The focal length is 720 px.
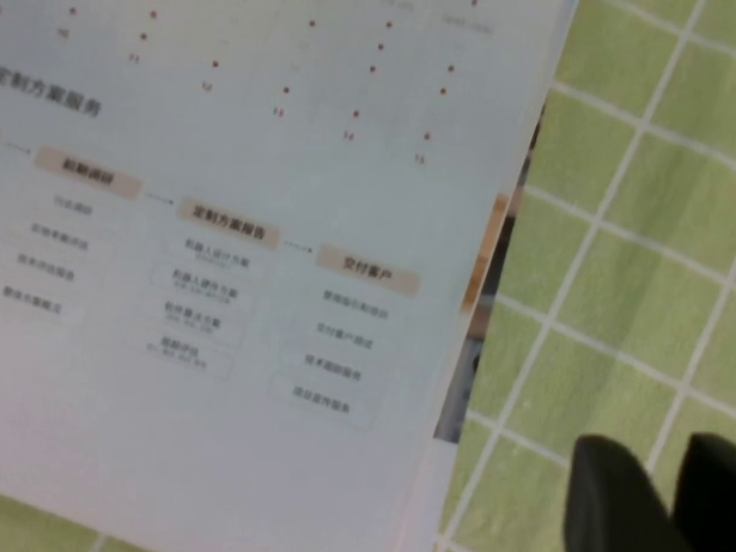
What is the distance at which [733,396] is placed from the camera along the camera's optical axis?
0.787 feet

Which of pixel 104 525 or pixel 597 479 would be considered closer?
pixel 597 479

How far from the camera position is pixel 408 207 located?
9.74 inches

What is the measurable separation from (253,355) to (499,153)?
10.9cm

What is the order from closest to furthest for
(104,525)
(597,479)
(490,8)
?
(597,479), (104,525), (490,8)

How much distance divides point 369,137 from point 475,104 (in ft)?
0.129

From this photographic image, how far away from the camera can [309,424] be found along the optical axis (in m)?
0.230

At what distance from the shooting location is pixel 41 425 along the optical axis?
228 millimetres

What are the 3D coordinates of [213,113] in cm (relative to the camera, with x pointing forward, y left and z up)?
(25.3, 5.3, 5.6)

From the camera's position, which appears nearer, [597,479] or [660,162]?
[597,479]

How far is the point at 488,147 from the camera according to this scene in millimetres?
253

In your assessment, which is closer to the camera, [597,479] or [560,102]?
[597,479]

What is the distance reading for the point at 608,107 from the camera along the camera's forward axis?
0.262 m

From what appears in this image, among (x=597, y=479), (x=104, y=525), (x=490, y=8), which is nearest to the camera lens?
(x=597, y=479)

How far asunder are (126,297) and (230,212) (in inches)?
1.73

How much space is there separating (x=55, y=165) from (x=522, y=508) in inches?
7.44

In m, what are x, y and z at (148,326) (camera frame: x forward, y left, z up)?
(0.236, 0.071, -0.016)

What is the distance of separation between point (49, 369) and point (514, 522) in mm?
155

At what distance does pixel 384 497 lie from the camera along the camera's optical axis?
226 millimetres

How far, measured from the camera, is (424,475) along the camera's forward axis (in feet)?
0.750

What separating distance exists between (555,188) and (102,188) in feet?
0.506

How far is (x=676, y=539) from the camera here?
8.4cm

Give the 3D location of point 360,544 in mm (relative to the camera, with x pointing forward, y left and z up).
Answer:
(223, 2, -83)
